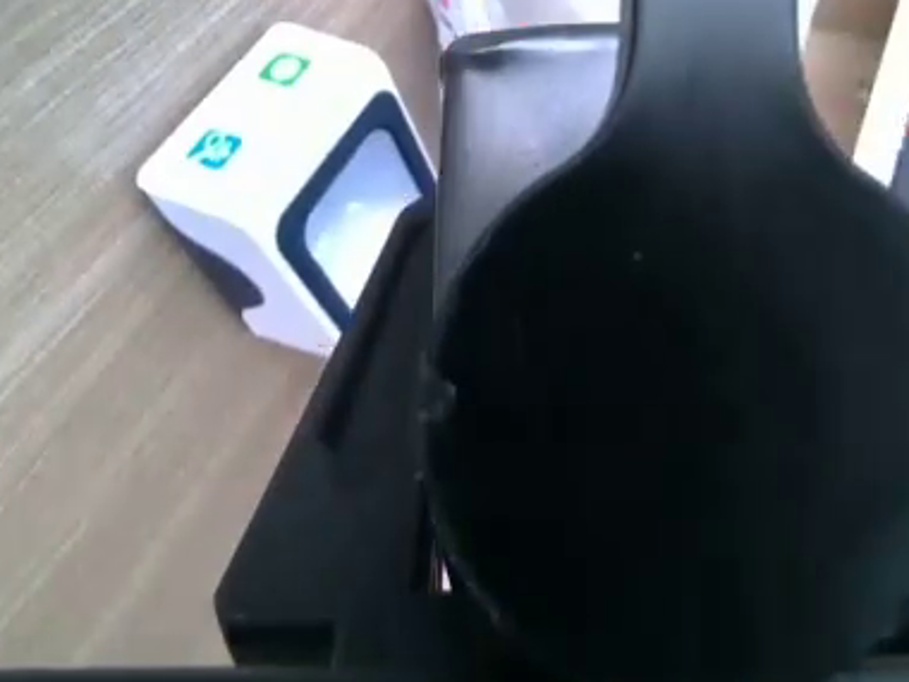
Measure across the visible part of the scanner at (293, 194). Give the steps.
True size ≈ 9.7 cm
Endpoints: (229, 264), (393, 87)
Size in the image = √((393 − 229)² + (264 − 87)²) = 241 px
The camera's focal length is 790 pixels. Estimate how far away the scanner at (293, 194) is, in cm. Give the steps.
Distance from the camera = focal length × true size / size in the image = 790 × 9.7 / 241 = 31.8 cm
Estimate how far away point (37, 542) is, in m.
0.303
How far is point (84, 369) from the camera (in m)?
0.300
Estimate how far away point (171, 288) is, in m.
0.328
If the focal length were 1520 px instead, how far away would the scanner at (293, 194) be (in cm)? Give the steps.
Distance from the camera = focal length × true size / size in the image = 1520 × 9.7 / 241 = 61.2 cm
